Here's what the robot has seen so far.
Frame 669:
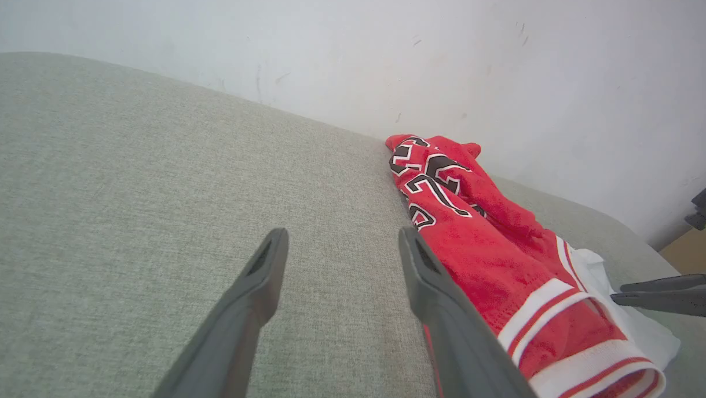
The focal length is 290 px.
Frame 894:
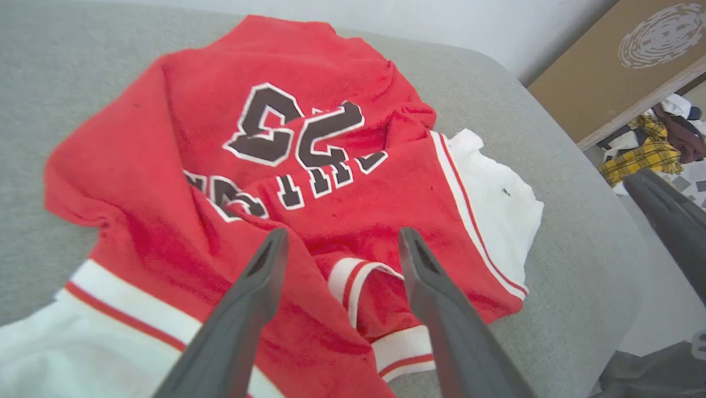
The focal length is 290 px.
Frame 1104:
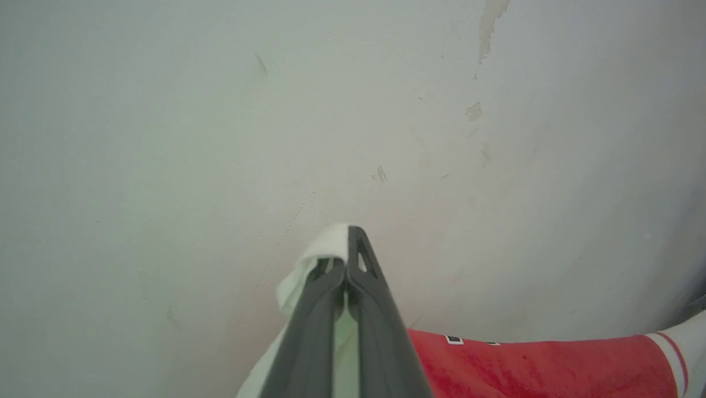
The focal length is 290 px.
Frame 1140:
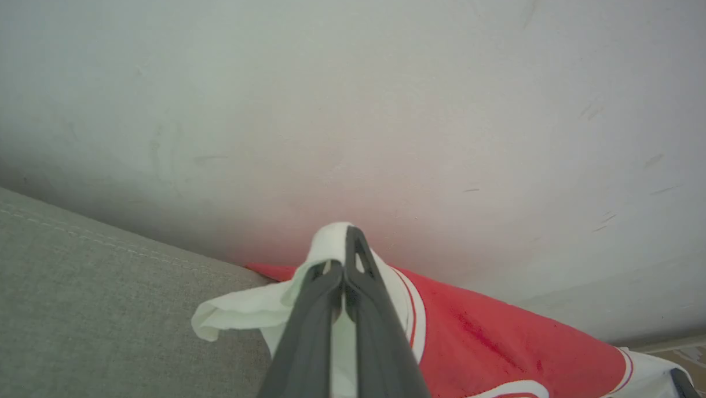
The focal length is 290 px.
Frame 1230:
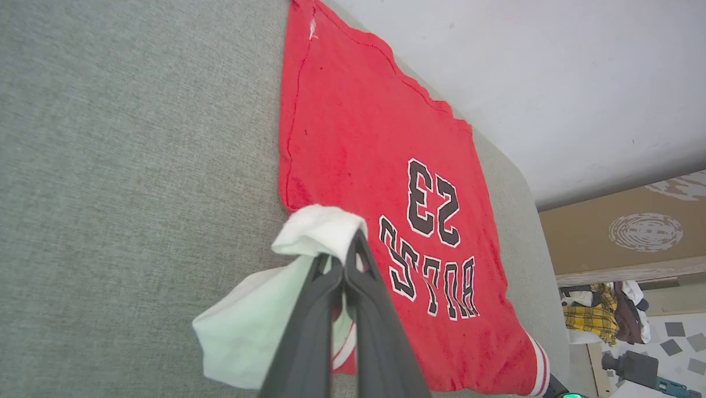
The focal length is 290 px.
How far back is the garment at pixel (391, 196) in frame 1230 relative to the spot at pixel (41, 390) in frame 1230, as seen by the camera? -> The garment at pixel (391, 196) in frame 1230 sits 14.9 cm further back.
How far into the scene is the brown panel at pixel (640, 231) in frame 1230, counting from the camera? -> Approximately 83.0 cm.
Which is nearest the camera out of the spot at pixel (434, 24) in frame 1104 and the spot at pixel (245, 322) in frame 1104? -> The spot at pixel (434, 24) in frame 1104, I think.
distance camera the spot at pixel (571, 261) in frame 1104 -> 37.5 cm or so.
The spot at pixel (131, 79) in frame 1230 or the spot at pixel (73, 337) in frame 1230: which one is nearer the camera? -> Looks like the spot at pixel (73, 337) in frame 1230.
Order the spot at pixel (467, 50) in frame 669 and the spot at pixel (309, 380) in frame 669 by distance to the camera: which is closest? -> The spot at pixel (309, 380) in frame 669, it seems.
